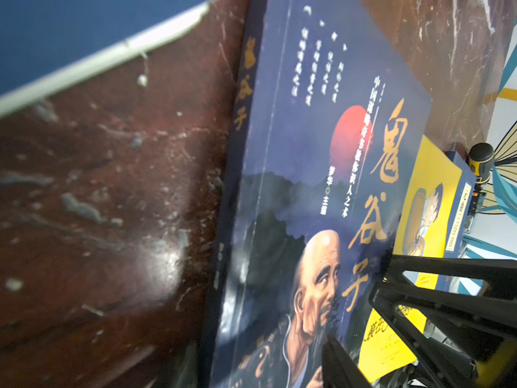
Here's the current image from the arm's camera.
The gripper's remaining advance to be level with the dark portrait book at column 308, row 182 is 0.03 m.
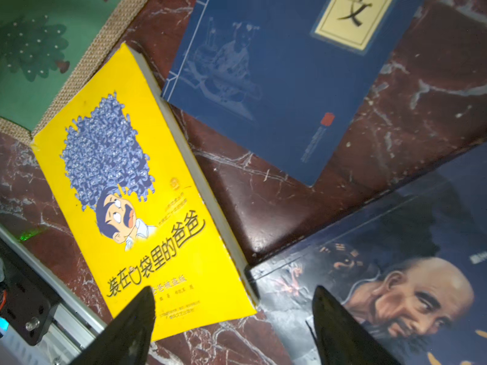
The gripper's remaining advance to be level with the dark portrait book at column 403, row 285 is 0.03 m.
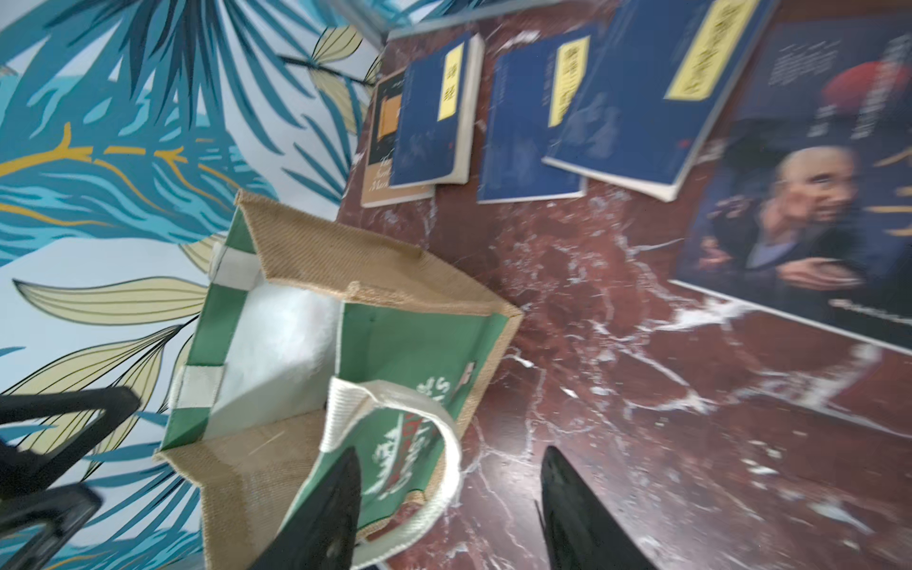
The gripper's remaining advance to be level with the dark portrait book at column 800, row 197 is 0.18 m.
